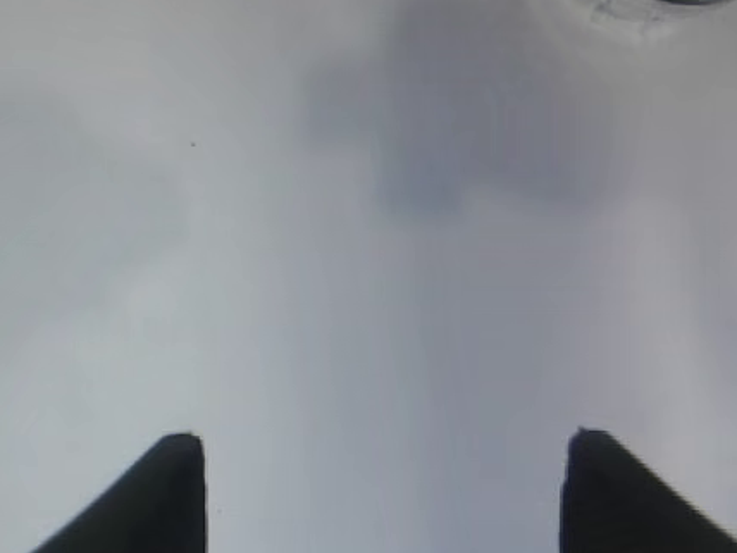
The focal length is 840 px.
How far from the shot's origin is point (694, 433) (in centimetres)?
25.9

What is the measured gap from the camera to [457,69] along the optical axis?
24.9 cm

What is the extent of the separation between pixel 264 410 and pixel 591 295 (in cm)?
10.3

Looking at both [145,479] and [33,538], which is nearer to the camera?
[145,479]

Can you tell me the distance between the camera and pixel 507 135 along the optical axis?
251mm

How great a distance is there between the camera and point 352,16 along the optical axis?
0.804 feet

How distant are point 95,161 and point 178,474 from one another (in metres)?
0.155

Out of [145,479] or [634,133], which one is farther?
[634,133]

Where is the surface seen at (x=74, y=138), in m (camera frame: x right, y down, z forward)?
(-0.082, -0.039, 0.238)

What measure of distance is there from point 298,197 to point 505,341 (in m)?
0.075

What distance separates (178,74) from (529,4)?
0.105 m

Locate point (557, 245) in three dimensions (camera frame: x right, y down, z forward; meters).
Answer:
(0.056, -0.009, 0.253)

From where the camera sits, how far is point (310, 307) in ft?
0.807

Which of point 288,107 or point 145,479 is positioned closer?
point 145,479

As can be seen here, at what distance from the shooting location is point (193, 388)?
0.243 meters

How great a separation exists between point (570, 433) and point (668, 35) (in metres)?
0.123

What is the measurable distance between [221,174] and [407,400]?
0.279 ft

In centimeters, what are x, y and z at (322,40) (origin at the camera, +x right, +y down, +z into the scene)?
(-1.3, -6.8, 24.4)

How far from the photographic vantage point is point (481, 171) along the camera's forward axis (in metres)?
0.250

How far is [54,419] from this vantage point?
239mm

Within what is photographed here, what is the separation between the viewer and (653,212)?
25.6 centimetres
